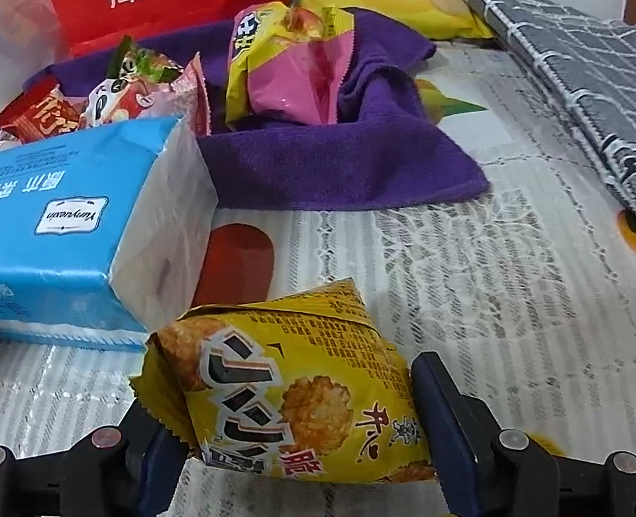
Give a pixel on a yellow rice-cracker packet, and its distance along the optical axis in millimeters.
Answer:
[296, 394], 89 millimeters

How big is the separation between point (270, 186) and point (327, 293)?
90mm

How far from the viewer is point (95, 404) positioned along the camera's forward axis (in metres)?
0.133

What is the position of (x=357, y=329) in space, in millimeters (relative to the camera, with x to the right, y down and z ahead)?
(10, 18, 103)

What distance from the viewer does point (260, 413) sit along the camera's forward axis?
88 millimetres

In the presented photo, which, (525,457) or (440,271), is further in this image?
(440,271)

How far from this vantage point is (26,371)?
14.4cm

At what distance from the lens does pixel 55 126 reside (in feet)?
0.714

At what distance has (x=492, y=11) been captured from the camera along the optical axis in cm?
25.4

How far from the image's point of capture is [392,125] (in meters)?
0.173

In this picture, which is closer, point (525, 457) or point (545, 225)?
point (525, 457)

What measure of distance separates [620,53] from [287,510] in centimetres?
44.3

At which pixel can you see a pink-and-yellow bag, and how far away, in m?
(296,69), 0.205 m

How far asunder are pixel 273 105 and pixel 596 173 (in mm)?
188

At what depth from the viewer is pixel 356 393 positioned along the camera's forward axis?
9.2cm

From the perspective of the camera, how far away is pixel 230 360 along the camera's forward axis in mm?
87

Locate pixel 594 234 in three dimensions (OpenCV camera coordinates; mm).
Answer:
(129, -11, 159)

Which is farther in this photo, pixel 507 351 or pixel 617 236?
pixel 617 236

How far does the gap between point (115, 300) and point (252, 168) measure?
0.092 meters
